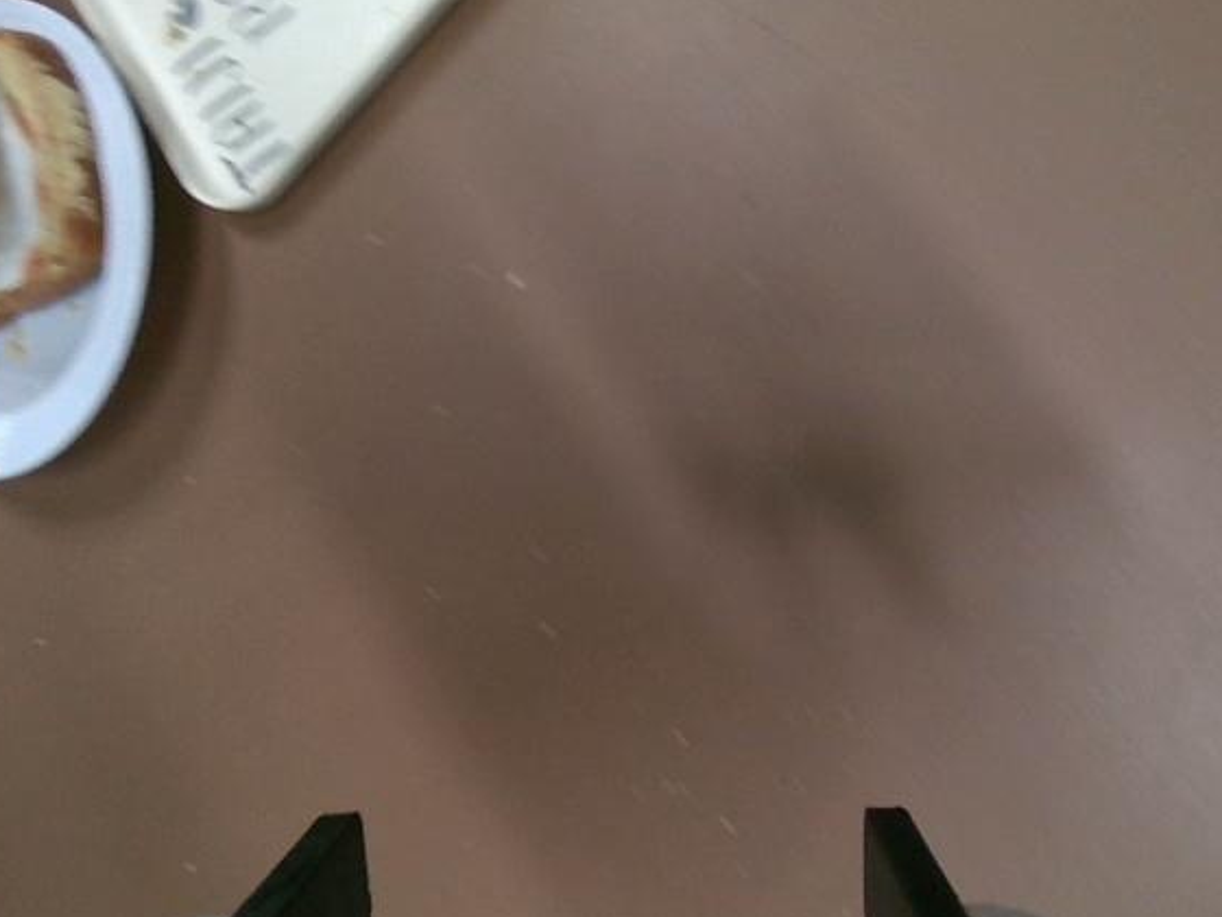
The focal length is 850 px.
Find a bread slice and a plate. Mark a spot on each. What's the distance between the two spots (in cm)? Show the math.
Bread slice: pixel (36, 243), depth ~ 37.1 cm
Plate: pixel (44, 370), depth ~ 40.0 cm
Offset across the image ~ 5.4 cm
Depth offset = 40.0 - 37.1 = 2.9 cm
Total distance = sqrt(offset across the image**2 + depth offset**2) = sqrt(5.4**2 + 2.9**2) = 6.1 cm
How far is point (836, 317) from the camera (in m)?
0.285
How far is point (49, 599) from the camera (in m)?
0.429
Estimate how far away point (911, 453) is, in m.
0.277
